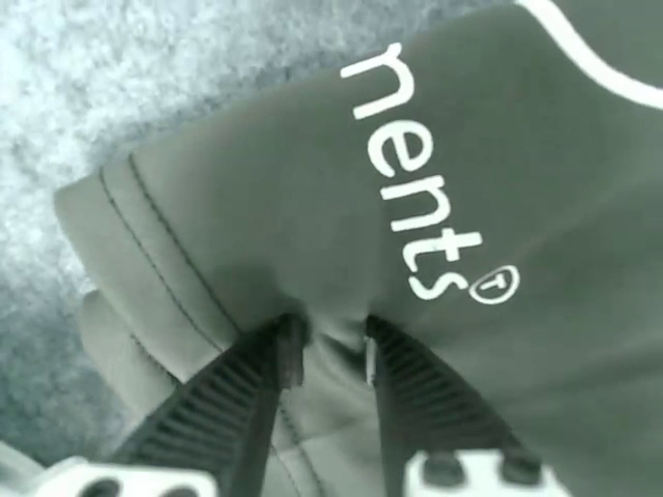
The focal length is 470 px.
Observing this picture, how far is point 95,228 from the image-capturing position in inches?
4.12

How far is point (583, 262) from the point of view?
11.0cm

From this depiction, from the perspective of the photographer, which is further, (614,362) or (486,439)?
(614,362)

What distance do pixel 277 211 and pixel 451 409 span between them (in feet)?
0.179

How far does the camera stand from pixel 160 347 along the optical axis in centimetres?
11.4

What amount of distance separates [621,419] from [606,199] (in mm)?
60

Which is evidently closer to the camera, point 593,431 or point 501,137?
point 501,137

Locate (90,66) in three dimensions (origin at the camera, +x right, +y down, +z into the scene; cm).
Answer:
(-5.1, -3.9, 10.0)

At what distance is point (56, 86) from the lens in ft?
0.334

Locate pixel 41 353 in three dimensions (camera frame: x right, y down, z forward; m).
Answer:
(-0.075, 0.027, 0.122)

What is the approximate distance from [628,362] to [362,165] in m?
0.083

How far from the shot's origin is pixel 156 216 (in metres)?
0.105

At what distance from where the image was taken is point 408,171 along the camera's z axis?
102 mm

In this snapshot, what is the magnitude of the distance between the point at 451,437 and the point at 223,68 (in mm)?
86

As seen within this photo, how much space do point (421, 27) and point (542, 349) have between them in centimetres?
8.0

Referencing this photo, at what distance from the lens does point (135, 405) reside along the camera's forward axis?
119 mm

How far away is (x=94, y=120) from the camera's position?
0.341 feet

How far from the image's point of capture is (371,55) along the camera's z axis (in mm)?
98

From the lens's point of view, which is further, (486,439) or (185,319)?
(185,319)

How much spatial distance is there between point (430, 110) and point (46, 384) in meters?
0.120

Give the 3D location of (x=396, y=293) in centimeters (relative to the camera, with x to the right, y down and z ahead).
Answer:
(1.6, 1.0, 11.1)
